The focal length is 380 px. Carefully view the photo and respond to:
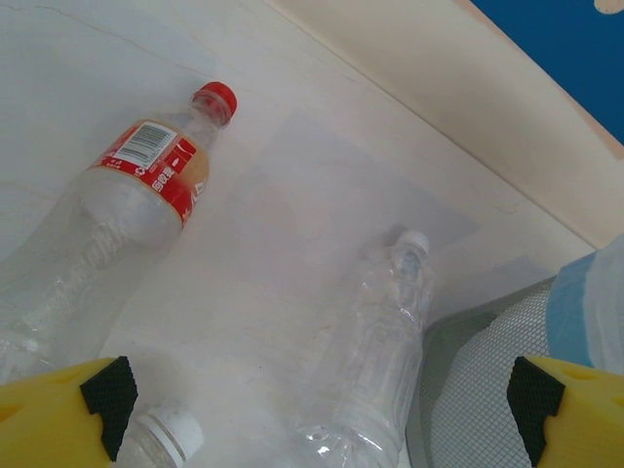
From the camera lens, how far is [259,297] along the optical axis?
274 millimetres

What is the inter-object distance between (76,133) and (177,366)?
165 millimetres

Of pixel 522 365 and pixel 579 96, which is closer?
pixel 522 365

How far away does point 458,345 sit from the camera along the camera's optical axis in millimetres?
296

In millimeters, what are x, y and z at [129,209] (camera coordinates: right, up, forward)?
(-93, 12, 193)

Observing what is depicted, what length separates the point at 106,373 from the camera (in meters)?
0.08

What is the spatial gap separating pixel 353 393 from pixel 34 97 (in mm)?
273

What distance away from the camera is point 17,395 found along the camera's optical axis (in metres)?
0.07

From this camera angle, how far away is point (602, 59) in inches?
17.25

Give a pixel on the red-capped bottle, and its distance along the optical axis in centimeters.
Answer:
(147, 186), 19.9 centimeters

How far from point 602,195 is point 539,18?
1.073ft

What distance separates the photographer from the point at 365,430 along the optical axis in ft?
0.67

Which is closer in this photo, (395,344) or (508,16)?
(395,344)

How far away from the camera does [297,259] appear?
0.31 meters

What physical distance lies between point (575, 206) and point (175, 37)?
0.64 meters

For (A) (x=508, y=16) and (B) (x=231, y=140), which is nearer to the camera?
(B) (x=231, y=140)

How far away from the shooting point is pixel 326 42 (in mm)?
474

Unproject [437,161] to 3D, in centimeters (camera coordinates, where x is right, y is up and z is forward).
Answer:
(15.8, 9.1, 48.5)
